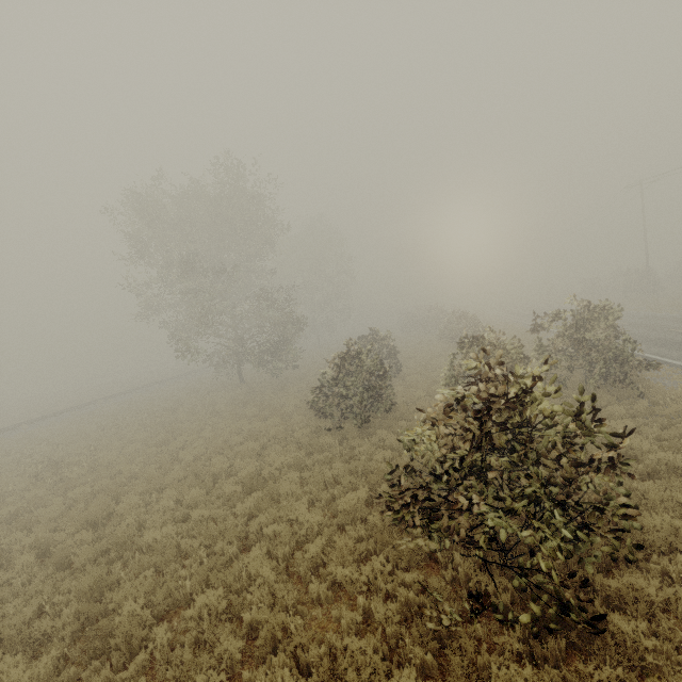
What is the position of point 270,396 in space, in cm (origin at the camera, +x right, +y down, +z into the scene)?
(-473, 373, 2277)

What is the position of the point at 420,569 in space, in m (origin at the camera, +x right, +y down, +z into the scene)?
(1.50, 4.33, 6.46)

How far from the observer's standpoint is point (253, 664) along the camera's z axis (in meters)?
5.26

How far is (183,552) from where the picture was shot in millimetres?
7711

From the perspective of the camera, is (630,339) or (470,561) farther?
(630,339)

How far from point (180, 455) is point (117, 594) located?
297 inches

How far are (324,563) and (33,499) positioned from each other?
1183cm

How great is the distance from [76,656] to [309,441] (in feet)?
24.8

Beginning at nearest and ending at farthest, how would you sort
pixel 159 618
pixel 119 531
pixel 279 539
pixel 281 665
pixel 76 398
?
pixel 281 665
pixel 159 618
pixel 279 539
pixel 119 531
pixel 76 398

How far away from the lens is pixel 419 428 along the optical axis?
5949 mm

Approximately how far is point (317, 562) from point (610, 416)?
9605 mm

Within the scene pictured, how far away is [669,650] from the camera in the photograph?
4164 mm

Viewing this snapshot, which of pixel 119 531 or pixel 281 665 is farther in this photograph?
pixel 119 531

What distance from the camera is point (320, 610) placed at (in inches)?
226

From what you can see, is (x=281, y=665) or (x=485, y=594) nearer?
(x=281, y=665)

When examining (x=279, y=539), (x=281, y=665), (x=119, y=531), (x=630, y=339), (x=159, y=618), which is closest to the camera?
(x=281, y=665)

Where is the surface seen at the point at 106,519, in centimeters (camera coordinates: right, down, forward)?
(-728, 553, 1057)

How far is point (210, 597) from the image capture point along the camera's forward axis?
5898 millimetres

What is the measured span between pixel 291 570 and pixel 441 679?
10.3ft

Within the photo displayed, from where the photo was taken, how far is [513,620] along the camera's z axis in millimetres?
4945

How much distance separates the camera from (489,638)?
4.92m

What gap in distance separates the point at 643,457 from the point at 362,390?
795 centimetres
